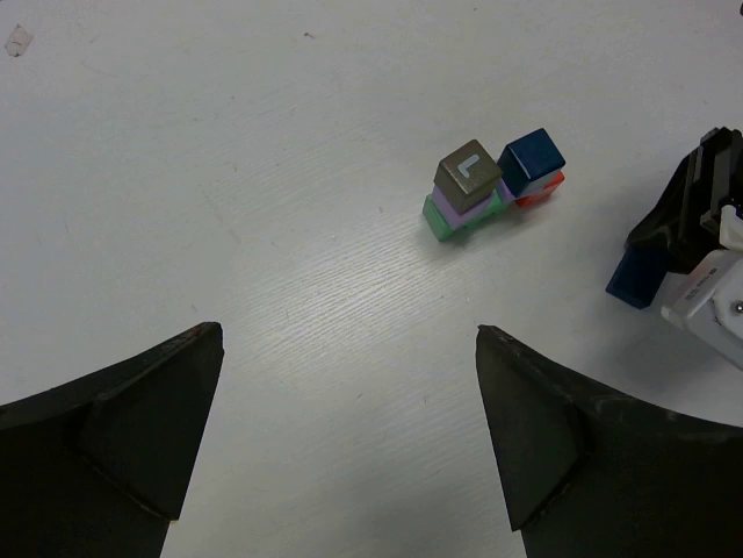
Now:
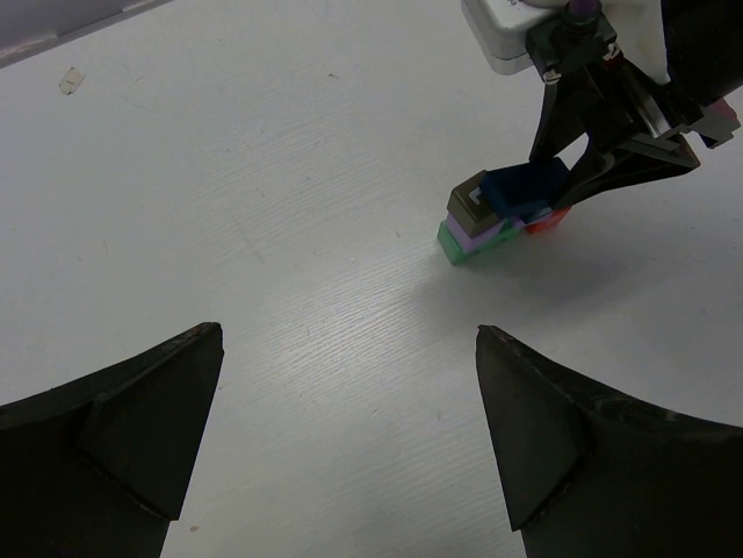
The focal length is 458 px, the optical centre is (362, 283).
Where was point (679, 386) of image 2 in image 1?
[671, 364]
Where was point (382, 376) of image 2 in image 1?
[366, 359]
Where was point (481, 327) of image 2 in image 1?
on the gripper
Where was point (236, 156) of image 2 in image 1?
[205, 125]
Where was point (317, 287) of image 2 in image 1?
[296, 267]
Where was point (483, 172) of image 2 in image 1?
[473, 142]
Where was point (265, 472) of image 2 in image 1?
[246, 462]
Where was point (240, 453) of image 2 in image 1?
[220, 443]
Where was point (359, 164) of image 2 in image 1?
[338, 133]
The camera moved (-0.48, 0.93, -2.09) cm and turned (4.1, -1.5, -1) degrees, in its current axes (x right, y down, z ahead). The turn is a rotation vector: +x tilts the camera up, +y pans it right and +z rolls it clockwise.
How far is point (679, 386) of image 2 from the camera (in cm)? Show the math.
Match in image 1: (671, 364)
Lens distortion: small
With the camera's turn undone = (671, 364) rotated by (-4.1, 1.5, 1) degrees = (692, 406)
Disparity in y = 406 − 386 = 20 px
Pixels from centre = 406 − 283 = 123 px
Depth = (focal length × move down − pixels from centre × move ahead) ÷ disparity = (458 × 0.93 − 123 × (-2.09)) ÷ 20 = (425.94 − (-257.07)) ÷ 20 = 683.01 ÷ 20 = 34.2 cm
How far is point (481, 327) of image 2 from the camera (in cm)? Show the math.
Match in image 1: it moves with the camera, so can't triangulate
Depth by eye ≈ 15.3 cm
